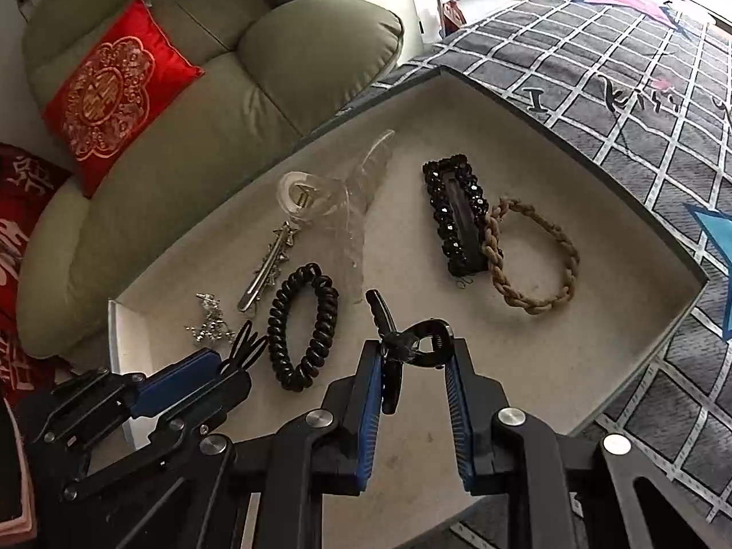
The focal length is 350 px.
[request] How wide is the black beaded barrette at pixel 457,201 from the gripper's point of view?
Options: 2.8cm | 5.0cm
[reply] 2.8cm
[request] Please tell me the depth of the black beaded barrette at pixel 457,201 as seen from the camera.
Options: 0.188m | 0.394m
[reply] 0.188m
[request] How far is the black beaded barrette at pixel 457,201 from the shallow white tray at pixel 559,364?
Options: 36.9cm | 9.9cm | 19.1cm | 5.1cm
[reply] 9.9cm
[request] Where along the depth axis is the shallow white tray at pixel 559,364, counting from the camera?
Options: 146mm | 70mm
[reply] 146mm
